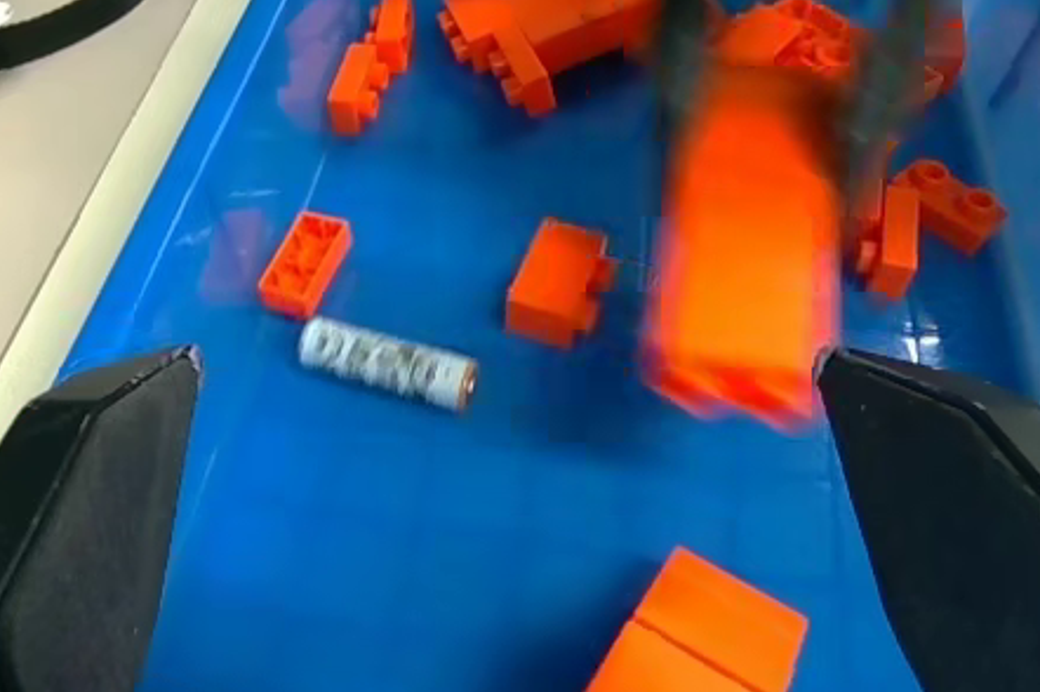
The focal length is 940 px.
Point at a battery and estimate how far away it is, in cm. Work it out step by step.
Pixel: (427, 375)
Endpoints: (299, 337), (474, 387)
Apparent size = √((474 − 299)² + (387 − 337)²) = 182 px
Physical size ≈ 4.7 cm
Distance from the camera = focal length × physical size / apparent size = 940 × 4.7 / 182 = 24.3 cm
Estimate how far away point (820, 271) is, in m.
0.19
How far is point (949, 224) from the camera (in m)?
0.26
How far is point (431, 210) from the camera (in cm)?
27.6
